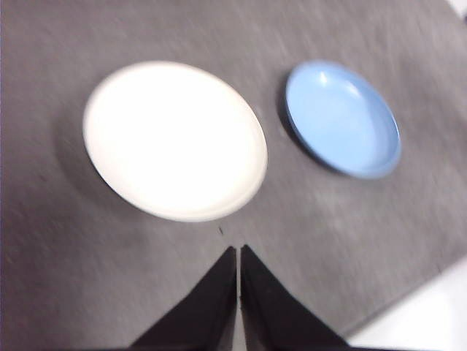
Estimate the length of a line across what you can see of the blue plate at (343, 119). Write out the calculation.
Real span ≈ 20.2 cm
Edges: (292, 71), (390, 170)
Span in the image = √((390 − 292)² + (170 − 71)²) = 139 px
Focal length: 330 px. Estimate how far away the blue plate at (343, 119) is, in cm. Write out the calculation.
Distance = focal length × real span ÷ span in the image = 330 × 20.2 ÷ 139 = 48.0 cm
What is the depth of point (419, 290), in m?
0.433
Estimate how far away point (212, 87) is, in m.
0.426
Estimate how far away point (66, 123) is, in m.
0.349
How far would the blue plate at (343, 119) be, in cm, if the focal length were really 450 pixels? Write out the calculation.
Distance = focal length × real span ÷ span in the image = 450 × 20.2 ÷ 139 = 65.4 cm
